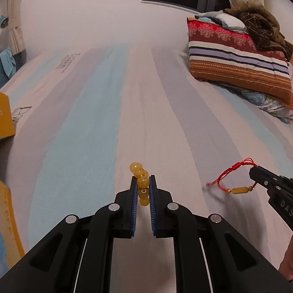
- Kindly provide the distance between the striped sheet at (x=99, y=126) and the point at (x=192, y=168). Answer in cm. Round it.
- 22cm
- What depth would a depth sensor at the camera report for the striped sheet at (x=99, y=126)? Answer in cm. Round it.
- 31cm
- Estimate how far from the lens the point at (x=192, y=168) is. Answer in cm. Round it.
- 25cm
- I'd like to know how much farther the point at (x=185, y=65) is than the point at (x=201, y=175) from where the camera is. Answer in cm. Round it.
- 47cm
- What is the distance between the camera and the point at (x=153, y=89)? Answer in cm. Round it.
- 47cm
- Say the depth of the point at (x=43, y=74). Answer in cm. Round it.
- 52cm
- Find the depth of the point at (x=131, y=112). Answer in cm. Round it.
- 36cm
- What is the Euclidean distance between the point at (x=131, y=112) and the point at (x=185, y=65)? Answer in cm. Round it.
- 60cm
